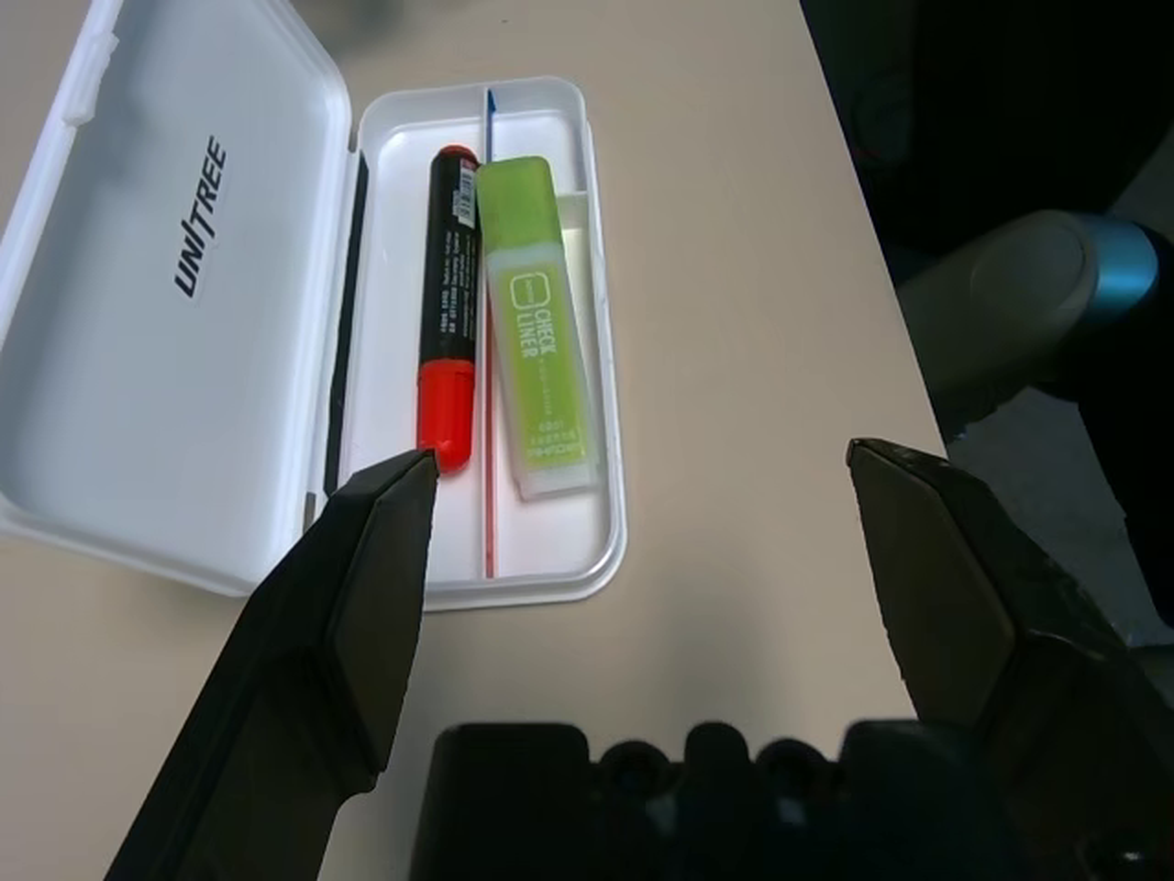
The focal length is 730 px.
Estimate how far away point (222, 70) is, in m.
0.212
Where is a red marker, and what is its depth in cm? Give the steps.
Location: (446, 386)
Edge pixels: (423, 308), (476, 310)
Size in the image = √((476 - 423)² + (310 - 308)²) = 53 px
True size ≈ 1.7 cm
Depth = focal length × true size / size in the image = 730 × 1.7 / 53 = 23.4 cm
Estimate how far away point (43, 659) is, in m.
0.196
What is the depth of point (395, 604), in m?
0.098
